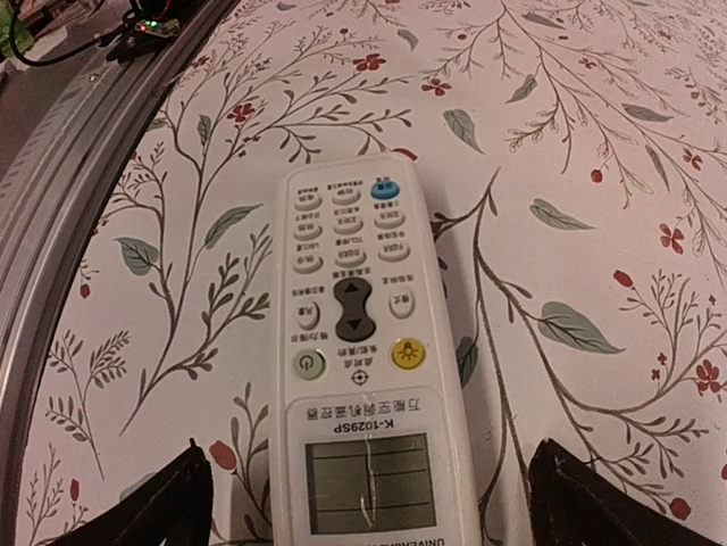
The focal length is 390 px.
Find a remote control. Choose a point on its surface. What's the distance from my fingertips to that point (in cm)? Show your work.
Where the fingertips would meet: pixel (370, 468), depth ≈ 9.3 cm
Remote control: pixel (372, 457), depth ≈ 8.3 cm
Ahead = object depth − fingertip depth = 8.3 − 9.3 = -1.0 cm
Right of the fingertips ≈ 0.0 cm
Down from the fingertips ≈ -0.9 cm
Distance = √(ahead² + right² + down²) = √((-1.0)² + 0.0² + (-0.9)²) = 1.3 cm
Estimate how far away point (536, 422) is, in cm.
10.1
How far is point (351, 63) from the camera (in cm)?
20.1
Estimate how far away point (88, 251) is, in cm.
15.7
